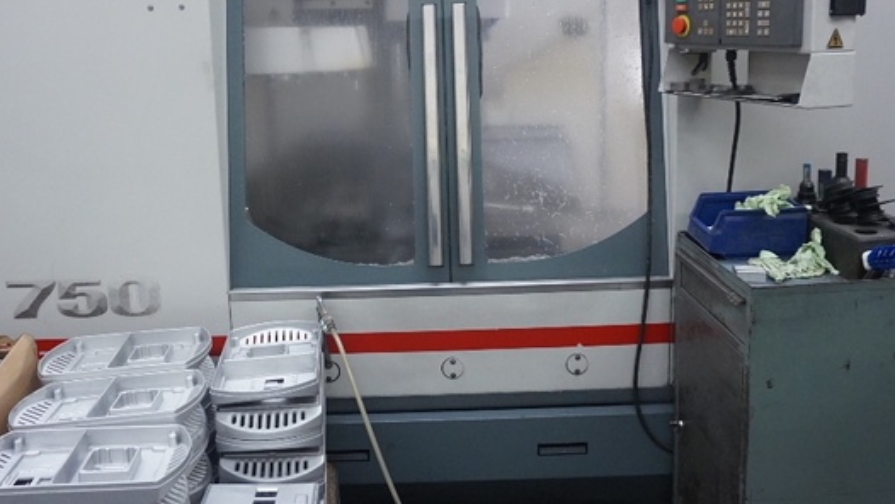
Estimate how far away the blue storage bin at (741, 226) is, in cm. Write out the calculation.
Edges: (687, 227), (809, 225)
Physical size ≈ 33.2 cm
Size in pixels = √((809 - 687)² + (227 - 225)²) = 122 px
Focal length ≈ 820 px
Depth = focal length × physical size / size in pixels = 820 × 33.2 / 122 = 223.1 cm
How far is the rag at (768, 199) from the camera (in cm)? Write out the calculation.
Edges: (735, 209), (791, 189)
Physical size ≈ 15.7 cm
Size in pixels = √((791 - 735)² + (209 - 189)²) = 59 px
Depth = focal length × physical size / size in pixels = 820 × 15.7 / 59 = 218.2 cm
